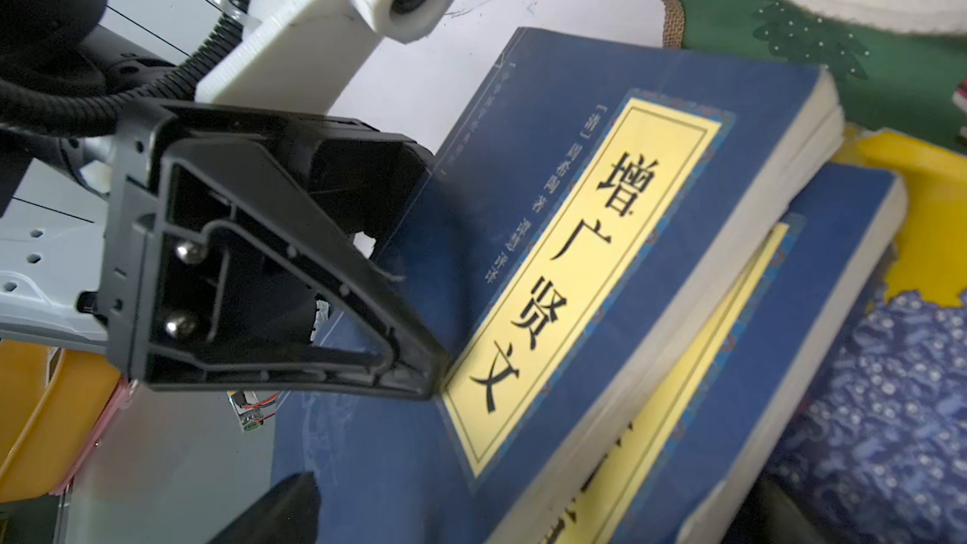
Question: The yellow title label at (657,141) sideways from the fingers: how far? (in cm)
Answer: Just about 3.0 centimeters right.

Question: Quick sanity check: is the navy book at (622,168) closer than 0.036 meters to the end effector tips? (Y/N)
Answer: N.

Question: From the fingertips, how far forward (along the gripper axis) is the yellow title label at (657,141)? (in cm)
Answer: About 4.7 centimeters, forward only.

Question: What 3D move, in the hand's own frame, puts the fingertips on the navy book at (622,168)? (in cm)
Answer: You'd move 2.2 centimeters right, 5.4 centimeters up and 4.7 centimeters forward.

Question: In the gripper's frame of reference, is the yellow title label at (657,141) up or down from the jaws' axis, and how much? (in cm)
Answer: Move 6.1 centimeters up.

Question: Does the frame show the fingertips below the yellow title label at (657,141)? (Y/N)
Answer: Y.

